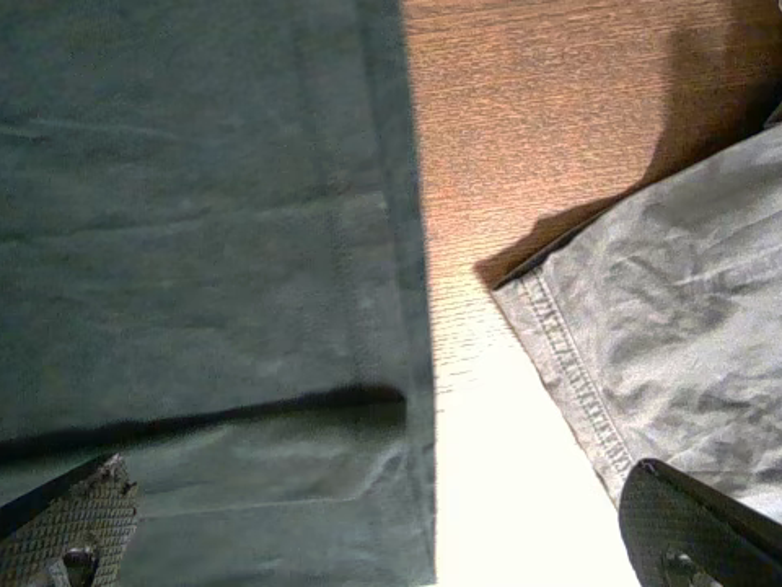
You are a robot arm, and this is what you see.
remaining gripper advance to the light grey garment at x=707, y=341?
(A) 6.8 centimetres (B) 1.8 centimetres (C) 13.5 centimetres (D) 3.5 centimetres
C
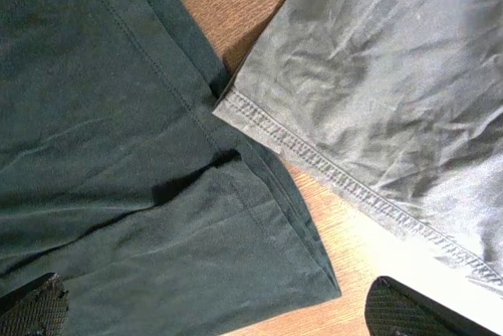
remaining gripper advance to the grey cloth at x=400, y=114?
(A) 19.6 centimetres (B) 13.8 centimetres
B
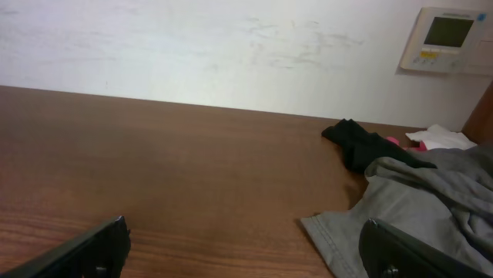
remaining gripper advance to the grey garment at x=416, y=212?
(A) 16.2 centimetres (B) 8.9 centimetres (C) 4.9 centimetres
A
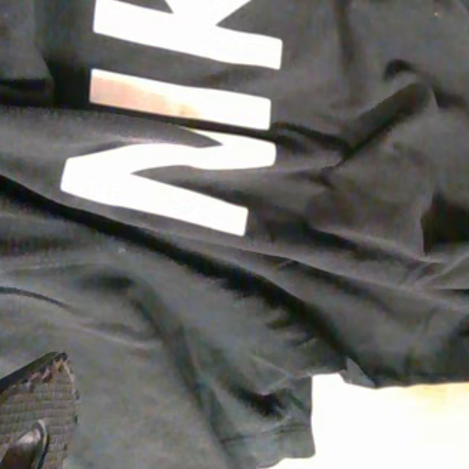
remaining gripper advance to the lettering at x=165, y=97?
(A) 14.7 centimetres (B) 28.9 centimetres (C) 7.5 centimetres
A
